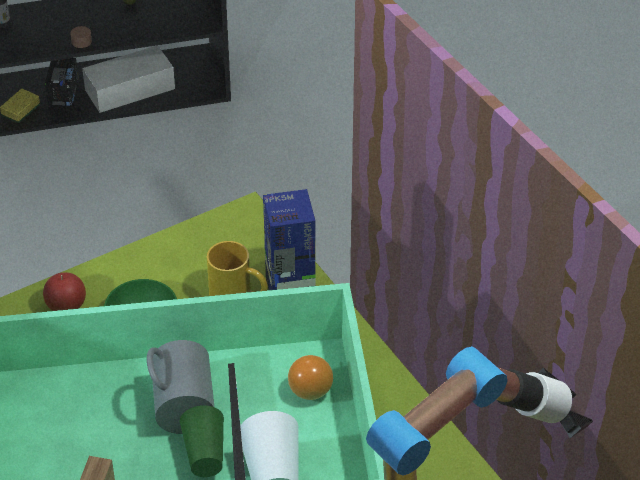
### Estimate depth: the spot at pixel column 417, row 154. Round it.
About 2.9 m

### Compute the norm of the vector from the cup at column 203, row 439 to the spot at pixel column 82, row 439. Round it.
About 0.2 m

### Compute the depth of the cup at column 203, row 439 in camera coordinates. Round it.
About 2.5 m

### Determine whether the box at column 289, row 240 is positioned at a distance of less than 5 m from the camera.
Yes

### How far is the mug at column 230, row 269 from where the picture was taken? Round it.
About 2.8 m

### Which is nearer in depth, the spot at pixel column 156, row 350 or the spot at pixel column 170, row 66?
The spot at pixel column 156, row 350

### What distance is there between the mug at column 230, row 269 and the spot at pixel column 156, row 350? Round it.
About 0.3 m

